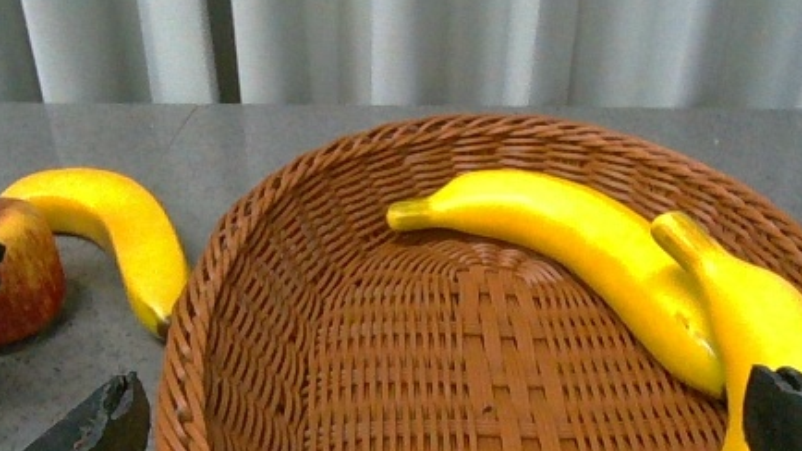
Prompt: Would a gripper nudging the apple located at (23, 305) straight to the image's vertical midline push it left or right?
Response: Right

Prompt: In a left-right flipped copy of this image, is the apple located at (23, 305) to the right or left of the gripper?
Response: Right

